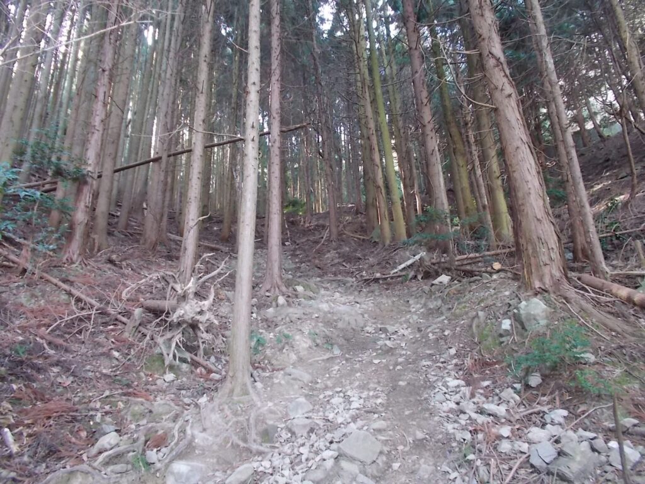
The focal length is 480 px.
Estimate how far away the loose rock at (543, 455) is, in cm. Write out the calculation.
Endpoints: (543, 441), (543, 470)
Physical size ≈ 14.9 cm
Size in pixels = 470 - 441 = 29 px
Depth = focal length * physical size / size in pixels = 480 * 14.9 / 29 = 246.6 cm
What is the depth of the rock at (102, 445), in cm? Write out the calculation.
Endpoints: (88, 454), (119, 435)
Physical size ≈ 20.6 cm
Size in pixels = sqrt((119 - 88)^2 + (454 - 435)^2) = 36 px
Depth = focal length * physical size / size in pixels = 480 * 20.6 / 36 = 274.7 cm
